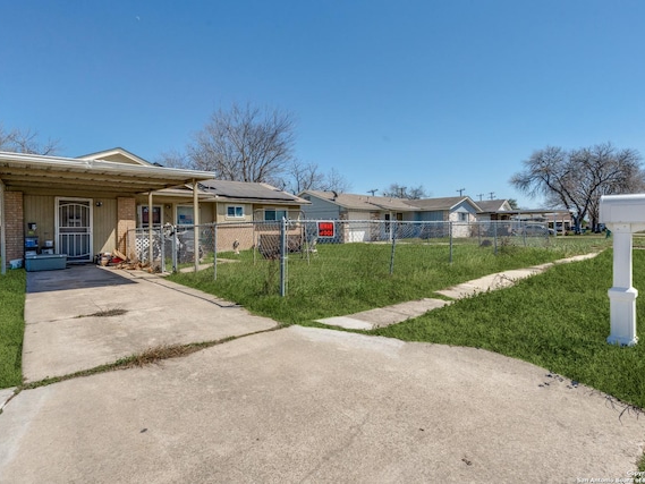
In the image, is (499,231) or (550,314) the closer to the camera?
(550,314)

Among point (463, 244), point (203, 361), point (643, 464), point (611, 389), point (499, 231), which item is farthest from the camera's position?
point (499, 231)

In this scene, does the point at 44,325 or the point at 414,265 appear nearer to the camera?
the point at 44,325

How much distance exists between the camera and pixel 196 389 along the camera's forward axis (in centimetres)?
313

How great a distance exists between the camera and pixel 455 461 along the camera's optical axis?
2.17 meters

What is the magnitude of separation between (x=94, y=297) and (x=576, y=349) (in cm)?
763

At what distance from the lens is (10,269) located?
36.4 ft

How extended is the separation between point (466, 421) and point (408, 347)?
5.23ft

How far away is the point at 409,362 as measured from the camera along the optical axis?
3781mm

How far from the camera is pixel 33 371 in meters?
3.50

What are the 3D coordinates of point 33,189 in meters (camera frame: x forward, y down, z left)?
(11.61, -1.64, 9.12)

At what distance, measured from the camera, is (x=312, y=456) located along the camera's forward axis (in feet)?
7.28

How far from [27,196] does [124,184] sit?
3723 mm

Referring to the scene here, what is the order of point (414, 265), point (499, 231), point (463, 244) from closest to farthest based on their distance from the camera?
1. point (414, 265)
2. point (463, 244)
3. point (499, 231)

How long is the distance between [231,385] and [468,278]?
7.42 m

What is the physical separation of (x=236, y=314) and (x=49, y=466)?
3602mm

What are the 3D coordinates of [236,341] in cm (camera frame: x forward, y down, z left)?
(439, 117, 101)

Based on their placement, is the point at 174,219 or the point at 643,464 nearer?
the point at 643,464

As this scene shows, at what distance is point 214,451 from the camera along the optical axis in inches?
88.9

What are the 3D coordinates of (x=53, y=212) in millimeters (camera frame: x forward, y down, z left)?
(12398, -989, 9042)

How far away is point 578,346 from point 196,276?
7.71m

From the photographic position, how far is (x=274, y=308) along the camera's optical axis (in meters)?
5.83

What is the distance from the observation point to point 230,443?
2341 mm
